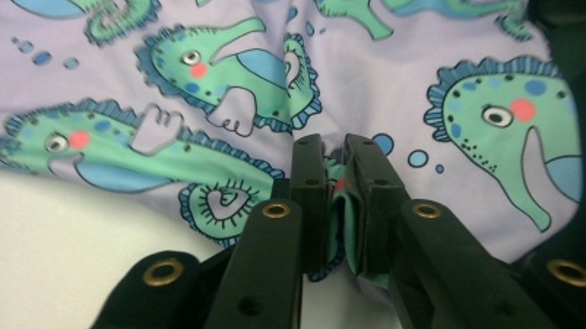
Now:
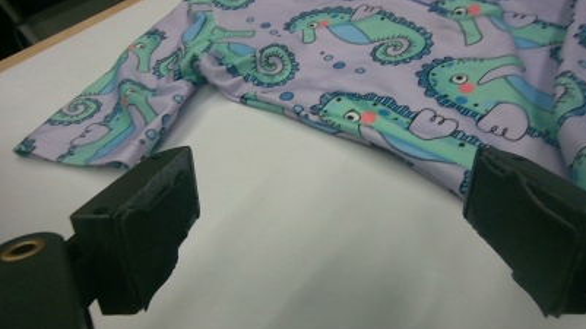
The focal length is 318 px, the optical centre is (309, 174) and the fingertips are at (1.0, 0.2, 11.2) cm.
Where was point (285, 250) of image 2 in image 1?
out of view
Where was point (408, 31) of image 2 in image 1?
out of view
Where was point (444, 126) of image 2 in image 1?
[170, 126]
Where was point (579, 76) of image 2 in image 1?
[305, 45]
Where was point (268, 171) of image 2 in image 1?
out of view
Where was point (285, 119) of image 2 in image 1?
out of view
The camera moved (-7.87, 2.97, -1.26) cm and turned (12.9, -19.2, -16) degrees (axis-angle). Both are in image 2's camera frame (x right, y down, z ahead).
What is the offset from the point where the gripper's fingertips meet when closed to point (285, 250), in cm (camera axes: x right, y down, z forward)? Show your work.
In image 1: out of view, so can't triangulate
Depth ~ 13.7 cm
Right of the camera = (x - centre x) * depth / focal length = (285 - 309) * 13.7 / 318 = -1.0 cm
Down from the camera = (y - centre y) * depth / focal length = (250 - 174) * 13.7 / 318 = 3.3 cm
Offset = (right, down, depth) - fingertips = (-1.0, 3.3, 13.7) - (1.0, 0.2, 11.2) = (-2.0, 3.1, 2.5) cm
Between the fingers? no
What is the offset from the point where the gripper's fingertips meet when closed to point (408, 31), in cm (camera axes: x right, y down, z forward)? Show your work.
In image 1: out of view, so can't triangulate
Depth ~ 22.3 cm
Right of the camera = (x - centre x) * depth / focal length = (408 - 309) * 22.3 / 318 = 6.9 cm
Down from the camera = (y - centre y) * depth / focal length = (31 - 174) * 22.3 / 318 = -10.0 cm
Offset = (right, down, depth) - fingertips = (6.9, -10.0, 22.3) - (1.0, 0.2, 11.2) = (5.9, -10.2, 11.1) cm
Between the fingers? no
